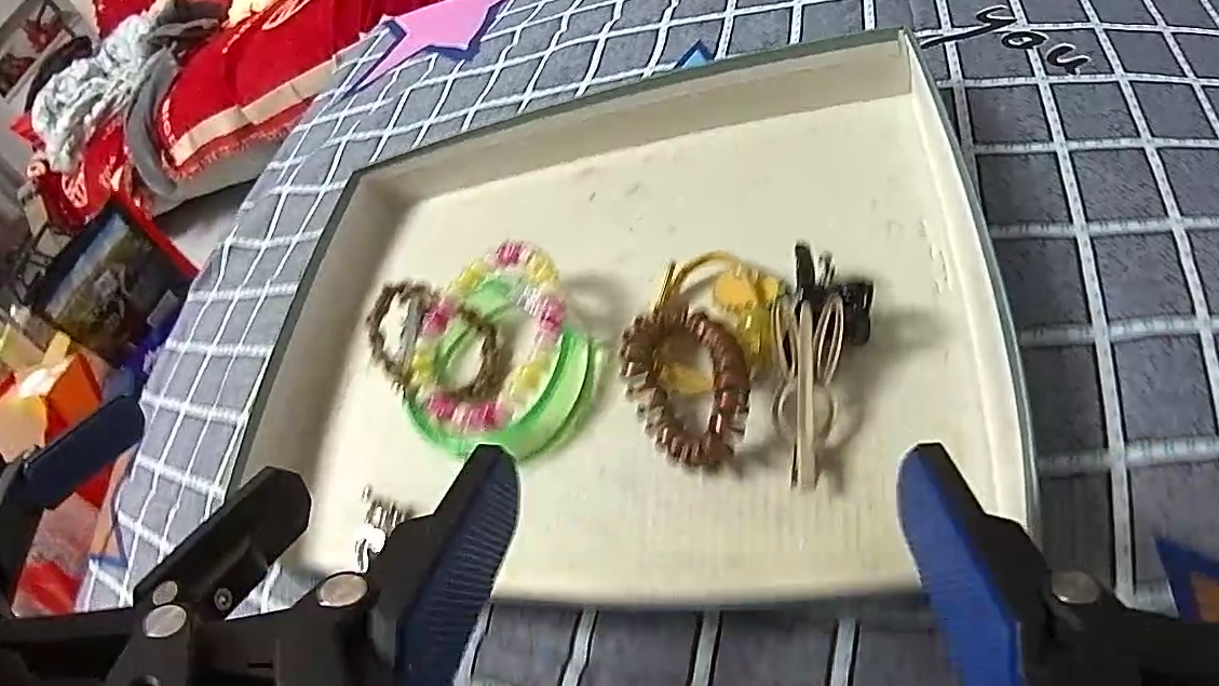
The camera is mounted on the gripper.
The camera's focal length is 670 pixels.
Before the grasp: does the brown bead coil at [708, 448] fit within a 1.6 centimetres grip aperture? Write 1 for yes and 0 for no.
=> 0
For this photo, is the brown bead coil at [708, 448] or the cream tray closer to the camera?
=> brown bead coil
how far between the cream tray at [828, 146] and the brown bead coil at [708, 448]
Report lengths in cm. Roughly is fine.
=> 14
